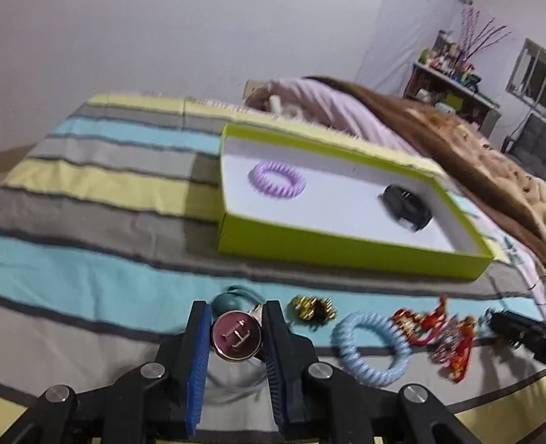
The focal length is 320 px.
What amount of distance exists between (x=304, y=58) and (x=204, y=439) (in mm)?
1705

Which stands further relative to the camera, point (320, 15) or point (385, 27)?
point (385, 27)

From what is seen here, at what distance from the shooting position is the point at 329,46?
1545 mm

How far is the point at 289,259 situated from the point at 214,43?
1260 millimetres

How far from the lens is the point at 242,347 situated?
0.112 metres

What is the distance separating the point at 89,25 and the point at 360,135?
3.250 ft

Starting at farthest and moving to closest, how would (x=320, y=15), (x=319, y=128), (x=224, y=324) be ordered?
(x=320, y=15)
(x=319, y=128)
(x=224, y=324)

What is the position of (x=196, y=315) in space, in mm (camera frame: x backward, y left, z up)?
(-104, 26, -32)

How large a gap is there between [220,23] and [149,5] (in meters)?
0.321

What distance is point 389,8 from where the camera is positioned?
1.584 metres

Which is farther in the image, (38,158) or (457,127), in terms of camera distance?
(457,127)

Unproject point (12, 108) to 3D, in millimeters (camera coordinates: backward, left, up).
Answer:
(-810, 947, 433)

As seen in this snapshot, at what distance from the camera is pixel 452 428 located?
0.168 feet

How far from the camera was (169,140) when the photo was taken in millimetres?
317

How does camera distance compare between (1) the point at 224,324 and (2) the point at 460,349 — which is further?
(2) the point at 460,349

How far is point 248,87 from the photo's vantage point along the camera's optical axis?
143.2 cm

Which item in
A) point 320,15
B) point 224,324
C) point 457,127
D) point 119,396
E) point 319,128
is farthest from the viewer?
point 320,15

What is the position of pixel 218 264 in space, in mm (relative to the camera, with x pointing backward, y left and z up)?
(-205, 36, -28)

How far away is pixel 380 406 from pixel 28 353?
16.0cm

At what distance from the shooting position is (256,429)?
0.426ft

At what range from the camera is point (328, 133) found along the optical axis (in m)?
0.457

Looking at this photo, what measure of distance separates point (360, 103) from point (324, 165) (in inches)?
16.98

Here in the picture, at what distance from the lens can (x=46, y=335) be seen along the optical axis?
0.414 ft
